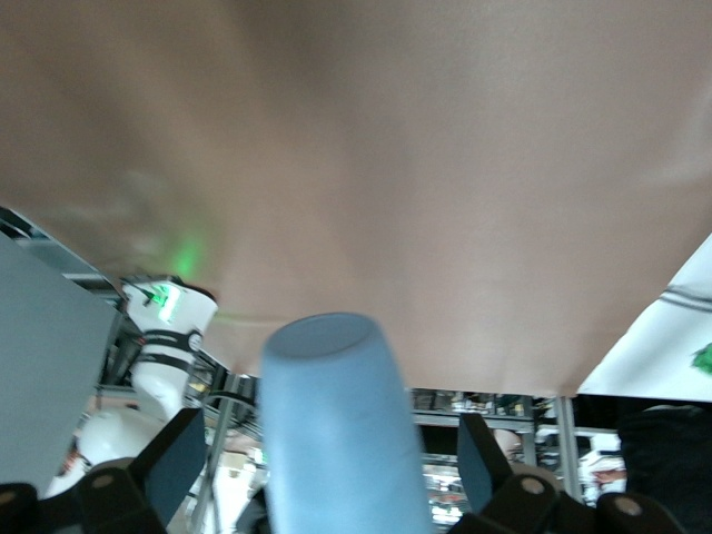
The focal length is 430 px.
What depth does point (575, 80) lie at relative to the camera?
443 millimetres

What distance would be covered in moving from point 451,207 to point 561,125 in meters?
0.193

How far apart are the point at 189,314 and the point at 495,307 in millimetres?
702

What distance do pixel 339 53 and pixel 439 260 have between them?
1.375ft

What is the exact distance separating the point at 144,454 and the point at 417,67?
1.458ft

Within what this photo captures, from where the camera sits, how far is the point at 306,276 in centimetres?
88.6

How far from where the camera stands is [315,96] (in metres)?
0.500

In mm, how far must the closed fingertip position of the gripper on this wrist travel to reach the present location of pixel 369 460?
18

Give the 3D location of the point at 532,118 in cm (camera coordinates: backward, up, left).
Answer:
(-49.0, 17.5, -19.7)

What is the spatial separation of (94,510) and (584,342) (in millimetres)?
1090

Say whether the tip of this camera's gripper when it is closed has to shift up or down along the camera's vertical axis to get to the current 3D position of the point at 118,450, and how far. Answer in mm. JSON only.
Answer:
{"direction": "down", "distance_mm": 268}

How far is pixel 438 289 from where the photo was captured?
867mm

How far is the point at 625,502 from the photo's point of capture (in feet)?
0.317

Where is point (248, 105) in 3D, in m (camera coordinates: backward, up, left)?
(-0.522, 0.203, 0.135)

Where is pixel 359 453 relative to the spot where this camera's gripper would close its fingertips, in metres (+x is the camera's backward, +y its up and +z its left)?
(0.010, -0.003, -0.010)

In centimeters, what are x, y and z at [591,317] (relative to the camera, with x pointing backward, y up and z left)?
(-89.6, -9.6, -48.4)

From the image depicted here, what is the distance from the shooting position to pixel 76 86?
1.733 ft

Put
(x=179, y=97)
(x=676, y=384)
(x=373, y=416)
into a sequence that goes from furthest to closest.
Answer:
(x=676, y=384) > (x=179, y=97) > (x=373, y=416)

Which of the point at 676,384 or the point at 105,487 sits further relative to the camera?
the point at 676,384

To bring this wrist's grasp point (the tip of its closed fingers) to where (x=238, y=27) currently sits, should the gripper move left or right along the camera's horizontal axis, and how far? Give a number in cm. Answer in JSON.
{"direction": "left", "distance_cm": 11.3}

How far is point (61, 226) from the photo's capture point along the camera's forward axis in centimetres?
82.8

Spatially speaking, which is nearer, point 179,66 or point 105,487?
point 105,487

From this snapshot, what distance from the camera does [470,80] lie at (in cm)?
45.9

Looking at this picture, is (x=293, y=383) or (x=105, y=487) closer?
(x=105, y=487)

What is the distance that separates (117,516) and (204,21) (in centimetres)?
47.6

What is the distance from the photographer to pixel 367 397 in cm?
16.3

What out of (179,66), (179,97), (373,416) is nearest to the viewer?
(373,416)
